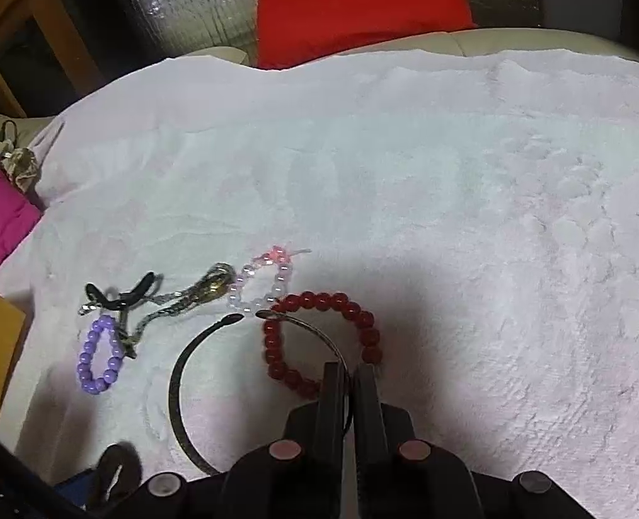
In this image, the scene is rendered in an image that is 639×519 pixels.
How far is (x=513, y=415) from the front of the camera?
14.0cm

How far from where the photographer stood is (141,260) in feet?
0.993

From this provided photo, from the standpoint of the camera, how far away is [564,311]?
162mm

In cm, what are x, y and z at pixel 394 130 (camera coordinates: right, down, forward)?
(6.0, -10.6, 30.1)

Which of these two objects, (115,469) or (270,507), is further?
(115,469)

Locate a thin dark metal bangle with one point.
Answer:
(176,395)

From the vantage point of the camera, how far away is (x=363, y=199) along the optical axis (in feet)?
0.833

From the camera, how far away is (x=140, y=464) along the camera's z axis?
17.7cm

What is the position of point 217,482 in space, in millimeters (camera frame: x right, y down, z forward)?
(-22, 47, 70)

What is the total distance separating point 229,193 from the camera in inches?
12.60

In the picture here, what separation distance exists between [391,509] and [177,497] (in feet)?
0.137

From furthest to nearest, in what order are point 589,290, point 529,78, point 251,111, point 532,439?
1. point 251,111
2. point 529,78
3. point 589,290
4. point 532,439

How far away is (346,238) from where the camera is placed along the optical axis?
9.25 inches

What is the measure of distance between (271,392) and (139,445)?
0.293 feet

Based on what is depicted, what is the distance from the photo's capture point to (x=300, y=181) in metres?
0.292

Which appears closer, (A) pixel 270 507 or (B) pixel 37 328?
(A) pixel 270 507

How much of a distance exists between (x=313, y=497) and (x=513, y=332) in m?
0.136

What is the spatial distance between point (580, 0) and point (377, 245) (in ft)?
2.928
